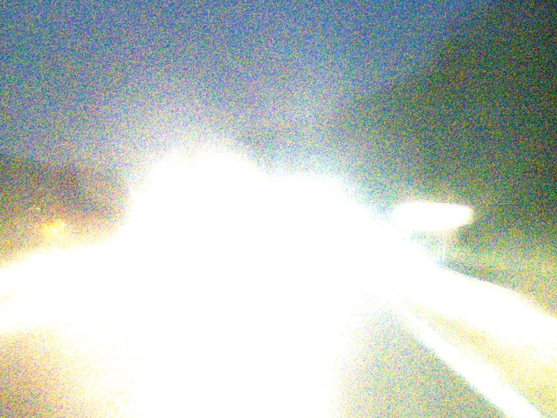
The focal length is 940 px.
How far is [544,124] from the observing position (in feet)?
99.8

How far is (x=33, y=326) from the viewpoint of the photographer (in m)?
16.1

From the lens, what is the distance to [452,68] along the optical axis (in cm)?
3277

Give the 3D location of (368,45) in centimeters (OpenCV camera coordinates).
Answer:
(316, -546, 3295)

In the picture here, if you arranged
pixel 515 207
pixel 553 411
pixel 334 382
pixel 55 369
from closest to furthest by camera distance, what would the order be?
pixel 553 411
pixel 334 382
pixel 55 369
pixel 515 207

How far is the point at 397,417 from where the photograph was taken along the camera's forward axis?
25.6 feet

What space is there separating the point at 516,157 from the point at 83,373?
24.7 meters

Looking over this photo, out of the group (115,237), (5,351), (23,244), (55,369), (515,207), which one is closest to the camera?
(55,369)

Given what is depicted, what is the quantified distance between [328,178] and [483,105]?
19.6 feet

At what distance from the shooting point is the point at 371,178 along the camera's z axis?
109ft

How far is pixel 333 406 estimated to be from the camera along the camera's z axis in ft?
28.1

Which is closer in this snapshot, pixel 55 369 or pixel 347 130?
pixel 55 369

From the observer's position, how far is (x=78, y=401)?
28.1 feet

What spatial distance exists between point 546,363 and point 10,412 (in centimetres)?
580

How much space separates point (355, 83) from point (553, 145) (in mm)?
8420

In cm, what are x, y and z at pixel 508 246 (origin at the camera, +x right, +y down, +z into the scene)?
(662, 103, 2664)

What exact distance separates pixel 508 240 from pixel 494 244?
99cm

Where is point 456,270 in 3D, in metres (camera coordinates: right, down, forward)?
(5.85, 1.90, 30.48)

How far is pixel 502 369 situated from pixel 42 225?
66.4 m

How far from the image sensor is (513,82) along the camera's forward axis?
1273 inches

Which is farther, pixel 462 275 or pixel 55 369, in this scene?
pixel 462 275

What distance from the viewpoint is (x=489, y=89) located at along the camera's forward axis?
3252cm

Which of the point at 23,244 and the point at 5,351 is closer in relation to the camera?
the point at 5,351
